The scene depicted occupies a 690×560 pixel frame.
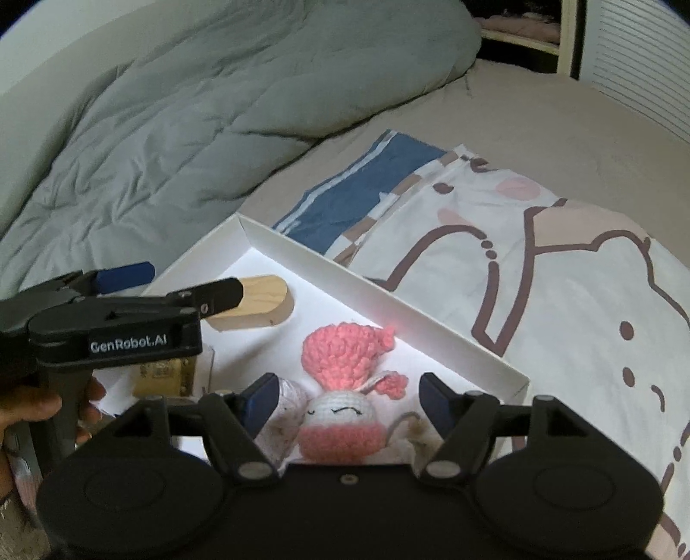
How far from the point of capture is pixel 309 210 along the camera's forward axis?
37.4cm

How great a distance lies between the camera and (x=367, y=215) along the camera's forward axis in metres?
0.34

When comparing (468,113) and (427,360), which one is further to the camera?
(468,113)

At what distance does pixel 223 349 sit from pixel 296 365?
76 mm

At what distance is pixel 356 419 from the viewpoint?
0.577 ft

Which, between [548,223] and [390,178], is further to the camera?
[390,178]

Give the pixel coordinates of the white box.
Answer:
(388, 292)

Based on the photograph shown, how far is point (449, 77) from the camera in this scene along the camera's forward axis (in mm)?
573

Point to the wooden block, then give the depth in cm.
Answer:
[263, 297], 27.6 cm

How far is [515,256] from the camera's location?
0.29m

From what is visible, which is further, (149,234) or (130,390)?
(149,234)

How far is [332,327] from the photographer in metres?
0.22

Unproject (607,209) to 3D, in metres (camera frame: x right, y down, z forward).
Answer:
(0.337, -0.120, 0.312)

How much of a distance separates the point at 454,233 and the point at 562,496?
1.000ft

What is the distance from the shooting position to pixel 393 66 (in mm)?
497

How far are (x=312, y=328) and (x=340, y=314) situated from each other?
0.03m

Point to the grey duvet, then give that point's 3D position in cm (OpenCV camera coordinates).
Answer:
[193, 108], at (-22.4, -27.0, 35.5)

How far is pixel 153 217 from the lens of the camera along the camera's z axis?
33.2cm

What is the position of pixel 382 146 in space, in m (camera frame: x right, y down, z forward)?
(0.045, -0.225, 0.433)

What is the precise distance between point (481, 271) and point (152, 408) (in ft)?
0.93
